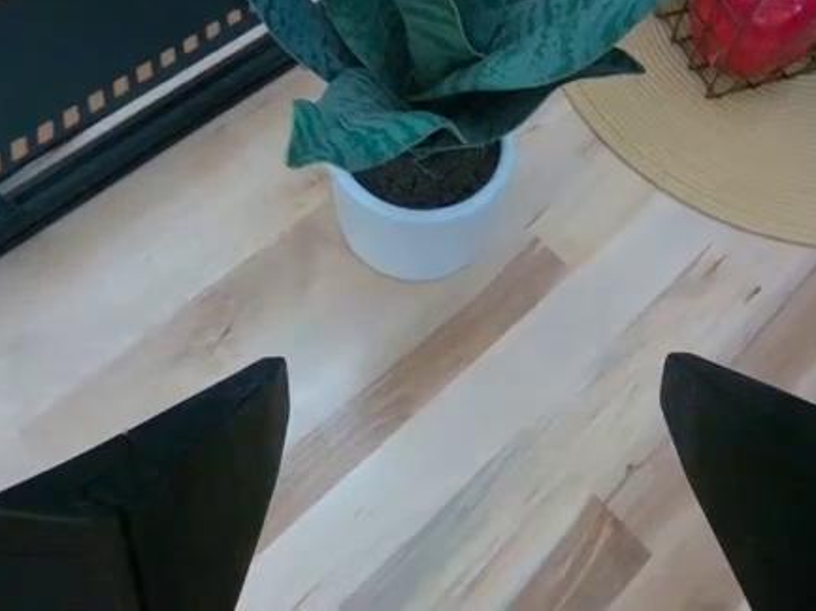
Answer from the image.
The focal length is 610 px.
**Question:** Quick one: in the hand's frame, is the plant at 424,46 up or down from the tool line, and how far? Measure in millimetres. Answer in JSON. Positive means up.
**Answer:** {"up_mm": 59}

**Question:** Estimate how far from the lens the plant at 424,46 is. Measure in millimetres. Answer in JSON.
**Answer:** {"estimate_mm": 223}

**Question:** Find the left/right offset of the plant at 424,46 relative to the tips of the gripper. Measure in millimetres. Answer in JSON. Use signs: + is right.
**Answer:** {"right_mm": -9}

